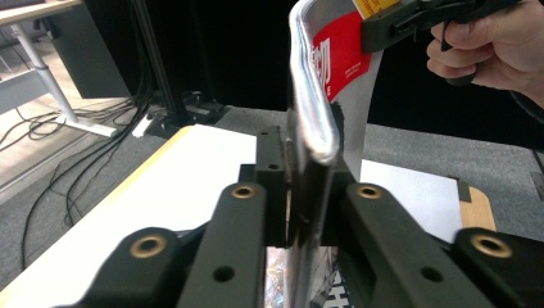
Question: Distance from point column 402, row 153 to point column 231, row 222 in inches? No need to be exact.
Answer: 64 in

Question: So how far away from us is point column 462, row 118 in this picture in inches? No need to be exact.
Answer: 46 in

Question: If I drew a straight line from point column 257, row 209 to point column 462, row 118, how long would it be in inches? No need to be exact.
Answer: 54 in

